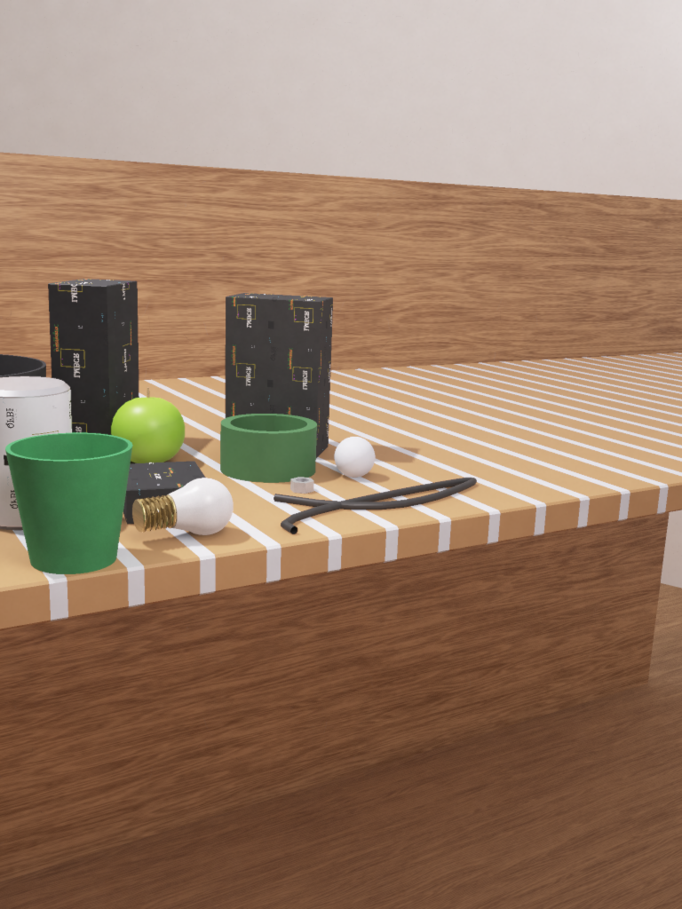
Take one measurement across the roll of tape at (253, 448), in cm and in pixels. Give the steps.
Real size ≈ 9.2 cm
Edges: (220, 448), (315, 448)
Size in the image = 315 - 220 = 95 px
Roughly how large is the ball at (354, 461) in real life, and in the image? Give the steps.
Real size ≈ 3.9 cm
Edges: (354, 437), (354, 477)
Size in the image = 477 - 437 = 40 px
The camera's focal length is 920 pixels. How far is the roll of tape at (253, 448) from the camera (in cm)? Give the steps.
Depth = focal length · real size / size in the image = 920 · 9.2 / 95 = 89.1 cm
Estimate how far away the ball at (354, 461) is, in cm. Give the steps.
Depth = focal length · real size / size in the image = 920 · 3.9 / 40 = 89.7 cm
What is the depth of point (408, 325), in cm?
164.4
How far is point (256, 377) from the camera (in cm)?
96.2
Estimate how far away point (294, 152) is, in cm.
337.9
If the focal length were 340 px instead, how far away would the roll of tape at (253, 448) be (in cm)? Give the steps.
Depth = focal length · real size / size in the image = 340 · 9.2 / 95 = 32.9 cm
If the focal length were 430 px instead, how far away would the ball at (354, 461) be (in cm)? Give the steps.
Depth = focal length · real size / size in the image = 430 · 3.9 / 40 = 41.9 cm
